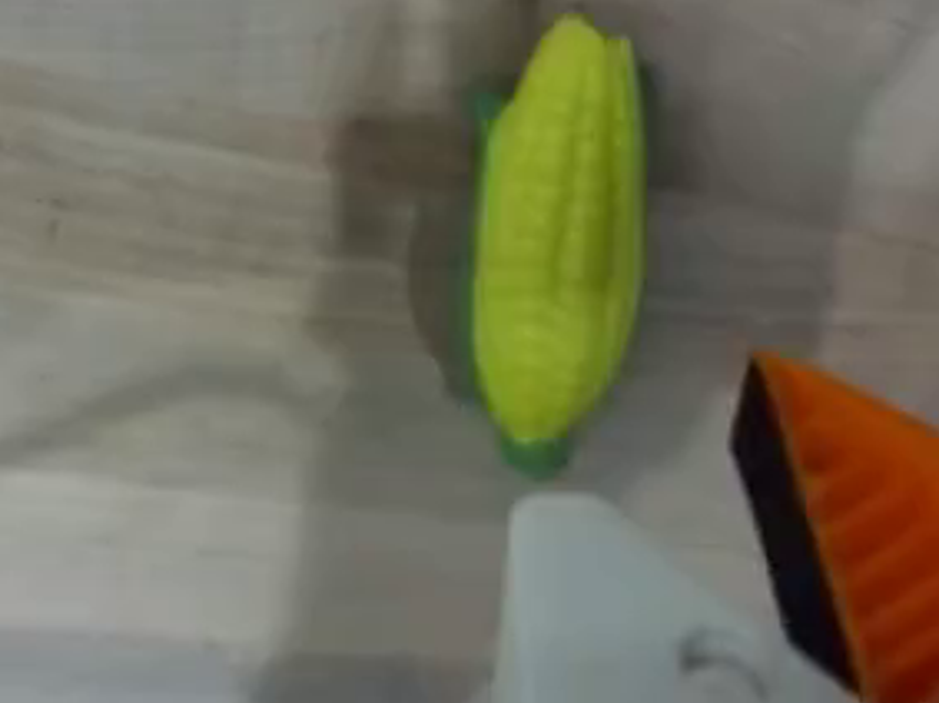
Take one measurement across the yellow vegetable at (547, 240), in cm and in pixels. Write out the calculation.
Physical size ~ 3.3 cm
Opposite edges: (476, 237), (645, 246)
Size in the image = sqrt((645 - 476)**2 + (246 - 237)**2) = 169 px
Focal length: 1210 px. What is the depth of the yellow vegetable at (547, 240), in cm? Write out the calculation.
Distance = focal length * physical size / size in the image = 1210 * 3.3 / 169 = 23.6 cm
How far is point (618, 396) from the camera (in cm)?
27.2
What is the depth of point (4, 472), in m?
0.258
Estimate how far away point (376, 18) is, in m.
0.232
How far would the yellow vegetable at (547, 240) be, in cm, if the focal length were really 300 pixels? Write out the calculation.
Distance = focal length * physical size / size in the image = 300 * 3.3 / 169 = 5.9 cm
